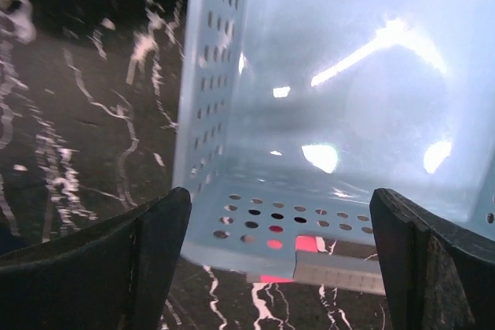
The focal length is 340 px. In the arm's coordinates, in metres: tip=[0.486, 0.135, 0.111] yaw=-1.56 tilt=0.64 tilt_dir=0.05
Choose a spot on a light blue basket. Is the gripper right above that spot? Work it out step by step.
Light blue basket: pixel (368, 85)
Going straight down, the gripper lands at: (287, 147)
Gap right in the image: about 0.054 m
Gap up in the image: about 0.043 m
Image right, in the arm's axes = (cos(yaw), sin(yaw)) = (cos(-1.56), sin(-1.56)) = (0.011, -1.000)
Image up, in the arm's axes = (-sin(yaw), cos(yaw)) = (1.000, 0.011)
Move = gap right * image right + gap up * image up = 0.054 * (0.011, -1.000) + 0.043 * (1.000, 0.011) = (0.044, -0.054) m
Target = tip + move = (0.486, 0.135) + (0.044, -0.054) = (0.530, 0.081) m
Length of the move = sqrt(0.044^2 + (-0.054)^2) = 0.070 m
Lined up (within 0.02 m)? 0.070 >= 0.02, so no
